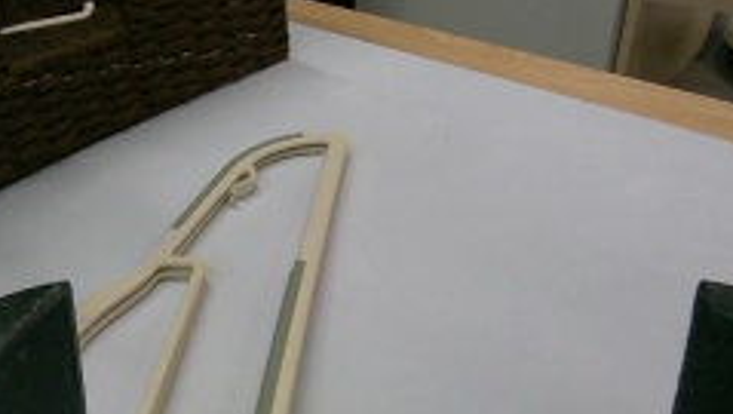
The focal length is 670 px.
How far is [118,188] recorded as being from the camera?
414 millimetres

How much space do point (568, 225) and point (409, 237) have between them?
85 millimetres

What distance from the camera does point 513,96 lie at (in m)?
0.49

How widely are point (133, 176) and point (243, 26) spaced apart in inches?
6.25

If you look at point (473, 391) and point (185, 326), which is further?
point (185, 326)

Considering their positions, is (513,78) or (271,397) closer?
(271,397)

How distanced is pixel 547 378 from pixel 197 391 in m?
0.15

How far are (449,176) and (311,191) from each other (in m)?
0.08

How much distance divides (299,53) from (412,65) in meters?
0.10

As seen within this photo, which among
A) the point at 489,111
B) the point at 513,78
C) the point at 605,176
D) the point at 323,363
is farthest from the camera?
the point at 513,78

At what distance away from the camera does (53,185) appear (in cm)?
42.0

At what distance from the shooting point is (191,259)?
0.34 metres

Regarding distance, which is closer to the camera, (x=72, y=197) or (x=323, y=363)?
(x=323, y=363)

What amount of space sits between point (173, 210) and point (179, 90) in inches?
5.34

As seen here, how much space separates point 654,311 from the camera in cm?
30.9

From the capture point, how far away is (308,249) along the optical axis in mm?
345

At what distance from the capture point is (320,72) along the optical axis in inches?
21.34

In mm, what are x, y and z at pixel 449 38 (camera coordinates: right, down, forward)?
(74, -153, 635)

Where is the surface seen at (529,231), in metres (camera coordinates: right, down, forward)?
(0.086, 0.014, 0.363)

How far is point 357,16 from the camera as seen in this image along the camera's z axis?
2.238ft

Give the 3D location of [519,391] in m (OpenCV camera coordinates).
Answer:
(0.063, 0.076, 0.274)

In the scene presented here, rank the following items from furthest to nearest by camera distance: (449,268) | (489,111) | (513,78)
(513,78)
(489,111)
(449,268)

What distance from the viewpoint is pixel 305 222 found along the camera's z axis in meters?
0.38
